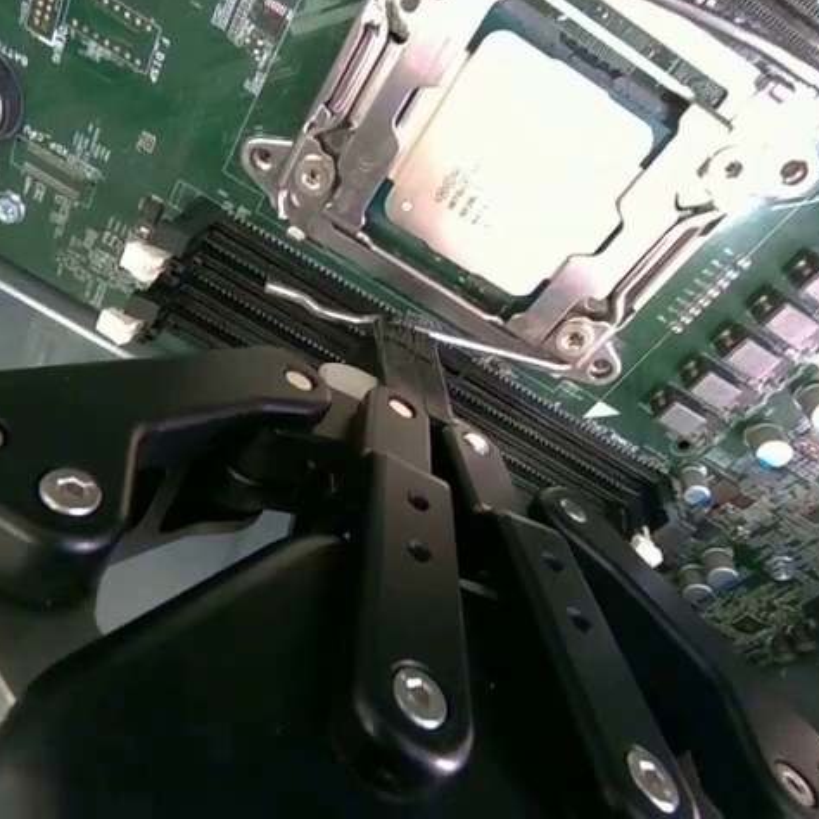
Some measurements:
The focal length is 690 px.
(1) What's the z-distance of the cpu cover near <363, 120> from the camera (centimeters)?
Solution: Roughly 13.8 centimeters
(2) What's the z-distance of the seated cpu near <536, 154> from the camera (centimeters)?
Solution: Roughly 13.5 centimeters
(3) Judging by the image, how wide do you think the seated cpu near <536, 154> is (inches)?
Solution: Roughly 1.7 inches
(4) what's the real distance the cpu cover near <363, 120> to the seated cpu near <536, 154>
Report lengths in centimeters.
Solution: Roughly 3.5 centimeters
